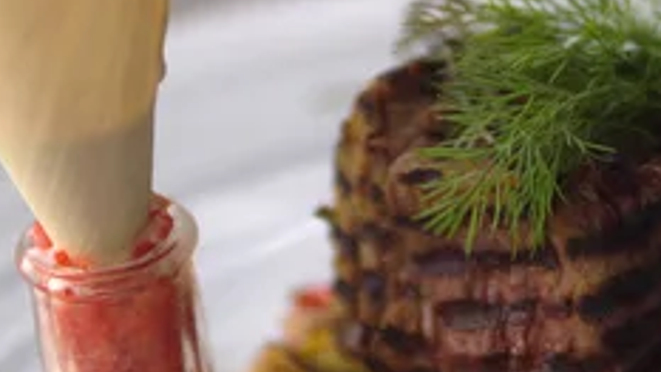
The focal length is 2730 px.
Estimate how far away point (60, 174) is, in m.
0.372
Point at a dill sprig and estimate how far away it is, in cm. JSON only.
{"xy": [614, 95], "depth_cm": 40.9}
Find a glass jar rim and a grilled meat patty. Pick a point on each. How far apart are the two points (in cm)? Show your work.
Glass jar rim: at (120, 274), depth ≈ 38.6 cm
Grilled meat patty: at (554, 296), depth ≈ 39.8 cm
Difference across the image ≈ 6.2 cm
Depth difference = 39.8 - 38.6 = 1.2 cm
Distance = √(difference across the image² + depth difference²) = √(6.2² + 1.2²) = 6.3 cm
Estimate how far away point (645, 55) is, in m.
0.417
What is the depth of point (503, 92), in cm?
40.7
